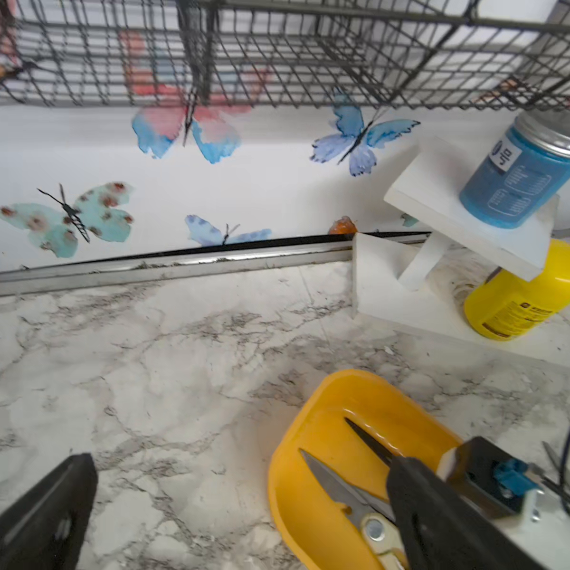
To look directly at the blue jar, should a person facing the camera head-on turn right or left? Answer: Left.
Suppose two grippers wait at opposite side edges of the image. Which one, right or left, has the longer reach to the yellow bottle near x=509, y=303? Answer: Left.
From the camera's view, if the gripper moved a little leftward, would the space between it and the yellow bottle near x=509, y=303 get larger or smaller? Answer: Larger.
